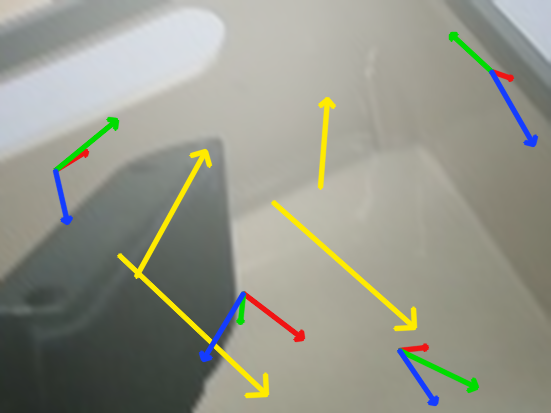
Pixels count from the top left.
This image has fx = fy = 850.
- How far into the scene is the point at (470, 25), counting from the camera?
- Close to 19.7 cm.
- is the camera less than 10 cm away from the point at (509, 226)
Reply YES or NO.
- NO
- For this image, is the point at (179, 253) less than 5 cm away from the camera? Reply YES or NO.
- NO
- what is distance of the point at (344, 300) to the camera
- 25.4 cm, roughly.
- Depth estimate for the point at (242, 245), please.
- Approximately 27.5 cm.
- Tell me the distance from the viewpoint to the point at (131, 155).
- Roughly 26.2 cm.
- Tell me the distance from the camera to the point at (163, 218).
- The depth is 8.4 cm.
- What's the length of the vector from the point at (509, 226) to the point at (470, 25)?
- Straight line: 6.3 cm.
